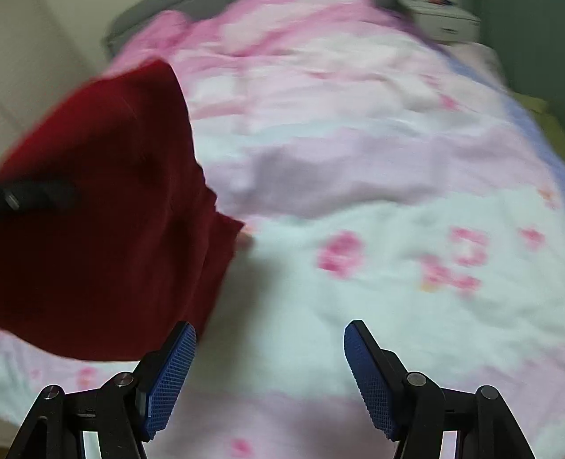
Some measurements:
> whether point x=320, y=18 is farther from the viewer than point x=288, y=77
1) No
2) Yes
2
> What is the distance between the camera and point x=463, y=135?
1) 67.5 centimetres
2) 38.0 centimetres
2
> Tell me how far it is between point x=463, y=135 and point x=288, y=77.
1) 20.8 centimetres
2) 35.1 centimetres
2
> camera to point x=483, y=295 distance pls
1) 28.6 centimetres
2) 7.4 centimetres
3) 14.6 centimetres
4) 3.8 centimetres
1
